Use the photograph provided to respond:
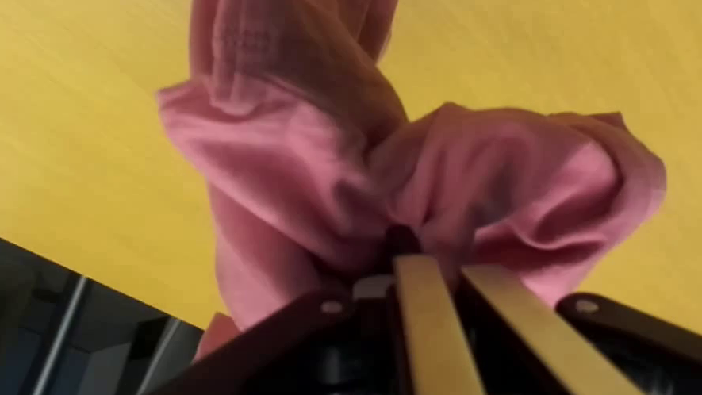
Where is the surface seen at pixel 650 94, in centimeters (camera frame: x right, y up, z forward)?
(22.3, 7.7, 45.0)

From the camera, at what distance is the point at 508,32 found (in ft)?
1.310

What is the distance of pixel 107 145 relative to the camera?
21.98 inches

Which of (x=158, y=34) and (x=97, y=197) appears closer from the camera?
(x=158, y=34)

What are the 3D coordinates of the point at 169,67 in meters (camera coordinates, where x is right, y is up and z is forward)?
(-0.146, 0.105, 0.458)

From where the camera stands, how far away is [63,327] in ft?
9.927

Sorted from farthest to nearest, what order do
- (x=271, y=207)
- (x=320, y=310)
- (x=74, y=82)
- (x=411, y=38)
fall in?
(x=74, y=82)
(x=411, y=38)
(x=271, y=207)
(x=320, y=310)

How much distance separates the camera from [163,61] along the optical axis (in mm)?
453

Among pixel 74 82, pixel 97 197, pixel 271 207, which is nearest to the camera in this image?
pixel 271 207

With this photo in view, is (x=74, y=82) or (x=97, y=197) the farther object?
(x=97, y=197)

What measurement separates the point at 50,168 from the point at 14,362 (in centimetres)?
335.3

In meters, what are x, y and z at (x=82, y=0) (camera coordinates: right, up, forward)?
(-0.196, 0.144, 0.409)

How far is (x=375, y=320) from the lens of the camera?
0.116m

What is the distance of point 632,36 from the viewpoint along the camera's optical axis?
40.1cm

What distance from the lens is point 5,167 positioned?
0.620 meters

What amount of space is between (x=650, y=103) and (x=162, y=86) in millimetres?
388

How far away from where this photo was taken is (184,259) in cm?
76.8

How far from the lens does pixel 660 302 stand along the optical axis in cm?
76.4

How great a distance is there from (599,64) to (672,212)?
0.782 feet

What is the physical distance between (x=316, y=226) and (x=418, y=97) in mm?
323

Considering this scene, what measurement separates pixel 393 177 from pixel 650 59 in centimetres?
34.2

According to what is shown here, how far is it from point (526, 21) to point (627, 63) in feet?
0.279

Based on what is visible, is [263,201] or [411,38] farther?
[411,38]
